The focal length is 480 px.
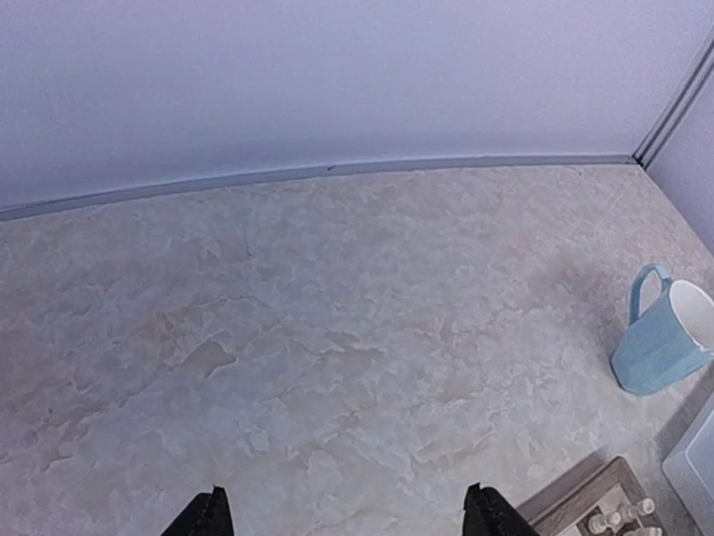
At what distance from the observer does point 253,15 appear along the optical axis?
38.1cm

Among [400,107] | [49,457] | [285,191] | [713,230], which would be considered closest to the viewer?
[49,457]

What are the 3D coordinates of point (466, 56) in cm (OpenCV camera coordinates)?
(12.7, -24.4, 50.4)

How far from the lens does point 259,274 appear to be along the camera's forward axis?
1.393ft

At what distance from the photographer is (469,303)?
18.06 inches

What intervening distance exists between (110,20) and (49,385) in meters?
0.304

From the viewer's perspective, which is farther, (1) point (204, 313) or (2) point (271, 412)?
(1) point (204, 313)

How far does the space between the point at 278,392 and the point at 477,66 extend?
425 mm

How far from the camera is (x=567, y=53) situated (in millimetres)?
547

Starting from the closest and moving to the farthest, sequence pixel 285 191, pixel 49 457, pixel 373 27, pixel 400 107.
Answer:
pixel 49 457 → pixel 373 27 → pixel 285 191 → pixel 400 107

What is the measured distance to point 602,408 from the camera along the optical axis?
16.30 inches

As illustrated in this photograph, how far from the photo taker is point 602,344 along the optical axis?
1.522 feet

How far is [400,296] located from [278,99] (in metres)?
0.235

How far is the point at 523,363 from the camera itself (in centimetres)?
42.6

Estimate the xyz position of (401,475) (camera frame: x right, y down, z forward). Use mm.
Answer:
(34, 157, 336)

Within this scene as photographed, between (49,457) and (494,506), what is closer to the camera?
(494,506)

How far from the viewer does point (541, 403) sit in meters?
0.403

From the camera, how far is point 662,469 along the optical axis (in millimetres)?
382

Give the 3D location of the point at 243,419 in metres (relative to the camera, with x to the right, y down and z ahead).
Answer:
(-0.084, 0.113, 0.338)

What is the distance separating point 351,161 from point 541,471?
0.405 meters

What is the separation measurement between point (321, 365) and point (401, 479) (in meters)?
0.112

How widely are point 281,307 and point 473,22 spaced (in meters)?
0.365
